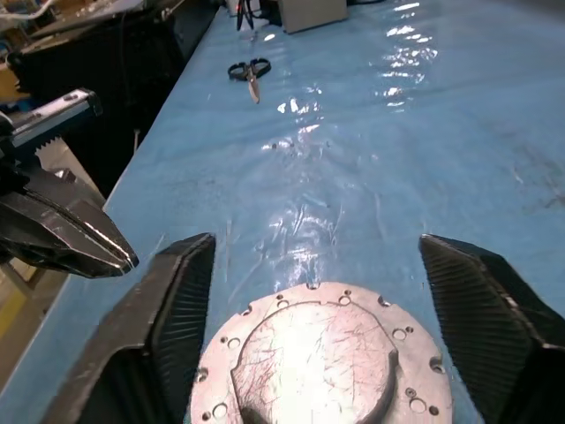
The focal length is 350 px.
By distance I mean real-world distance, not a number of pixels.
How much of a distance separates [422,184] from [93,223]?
225 mm

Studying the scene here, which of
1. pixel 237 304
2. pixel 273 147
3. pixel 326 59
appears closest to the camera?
pixel 237 304

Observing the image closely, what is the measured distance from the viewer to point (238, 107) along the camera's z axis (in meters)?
0.455

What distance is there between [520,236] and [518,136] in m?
0.127

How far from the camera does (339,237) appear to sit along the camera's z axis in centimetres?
23.7

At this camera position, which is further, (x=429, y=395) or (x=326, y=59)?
(x=326, y=59)

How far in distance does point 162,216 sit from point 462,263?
0.262 meters

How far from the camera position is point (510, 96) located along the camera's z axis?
342mm

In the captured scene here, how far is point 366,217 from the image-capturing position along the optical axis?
0.246 metres

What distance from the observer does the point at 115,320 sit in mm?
62

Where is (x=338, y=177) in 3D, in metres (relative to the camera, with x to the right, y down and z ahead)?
(0.050, -0.030, 0.291)

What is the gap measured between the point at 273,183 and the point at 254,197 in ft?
0.075

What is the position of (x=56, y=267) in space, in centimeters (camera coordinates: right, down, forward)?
(-8.0, 1.9, 12.3)

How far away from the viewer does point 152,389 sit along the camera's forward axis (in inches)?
2.39

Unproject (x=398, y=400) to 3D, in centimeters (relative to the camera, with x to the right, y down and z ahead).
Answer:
(4.1, 6.4, 11.8)

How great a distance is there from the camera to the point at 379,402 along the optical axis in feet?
0.371

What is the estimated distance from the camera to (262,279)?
0.223m

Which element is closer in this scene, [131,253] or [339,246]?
[131,253]

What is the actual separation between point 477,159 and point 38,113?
0.293 m

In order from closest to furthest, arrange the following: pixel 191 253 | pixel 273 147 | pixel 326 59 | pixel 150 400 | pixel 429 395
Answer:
1. pixel 150 400
2. pixel 191 253
3. pixel 429 395
4. pixel 273 147
5. pixel 326 59

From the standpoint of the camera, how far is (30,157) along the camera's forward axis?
6.03 inches

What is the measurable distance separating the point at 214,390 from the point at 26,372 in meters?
0.162
